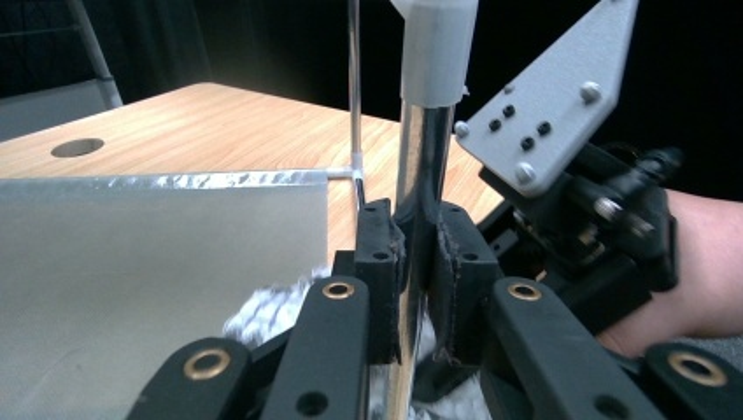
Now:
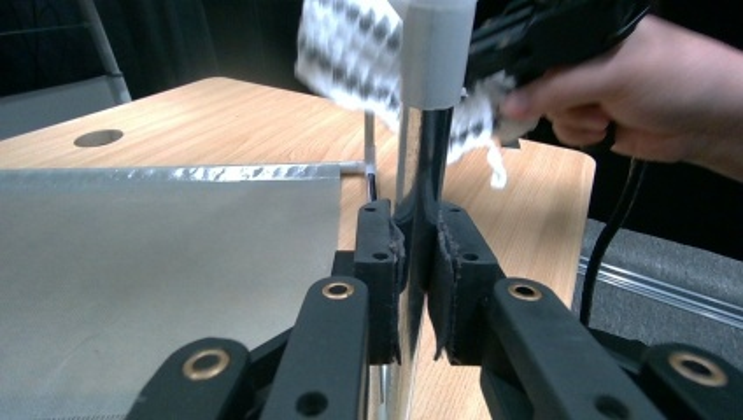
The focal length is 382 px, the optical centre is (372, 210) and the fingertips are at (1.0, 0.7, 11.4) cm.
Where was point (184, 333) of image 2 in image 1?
[172, 344]
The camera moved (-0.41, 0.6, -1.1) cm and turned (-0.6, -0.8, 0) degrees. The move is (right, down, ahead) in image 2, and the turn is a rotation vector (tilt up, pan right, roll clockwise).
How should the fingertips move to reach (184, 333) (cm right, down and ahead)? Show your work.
Match in image 1: (172, 344)
Lens distortion: small
Corrected for the turn = (172, 344) rotated by (0.6, 0.8, 0) degrees = (179, 339)
Parallax in y = 339 - 333 = 6 px, too small to triangulate
Depth by eye: about 22.5 cm
Right of the camera = (x - centre x) * depth / focal length = (184 - 372) * 22.5 / 382 = -11.1 cm
Down from the camera = (y - centre y) * depth / focal length = (333 - 210) * 22.5 / 382 = 7.2 cm
From the fingertips = (right, down, depth) - fingertips = (-11.1, 7.2, 22.5) - (1.0, 0.7, 11.4) = (-12.1, 6.5, 11.1) cm
Is that point where the fingertips would close? no
